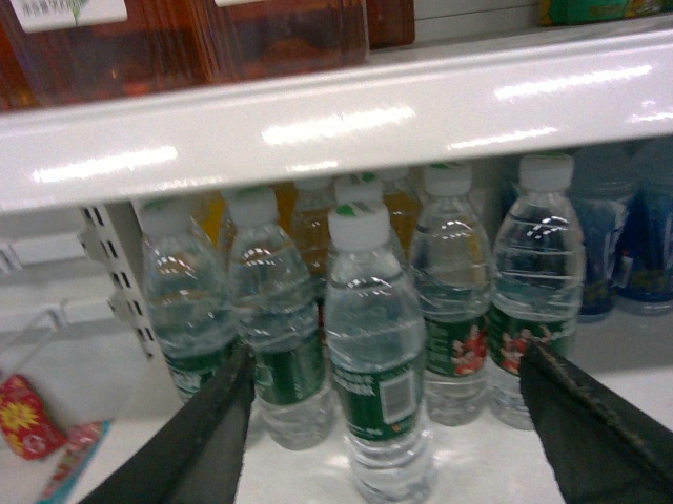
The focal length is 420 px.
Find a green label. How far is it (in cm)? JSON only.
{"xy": [380, 401], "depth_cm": 23.9}
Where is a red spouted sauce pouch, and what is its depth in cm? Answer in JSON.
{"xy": [32, 435], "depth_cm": 65.9}
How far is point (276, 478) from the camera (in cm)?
33.3
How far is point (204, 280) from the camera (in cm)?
29.6
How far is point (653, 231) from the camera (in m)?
0.41
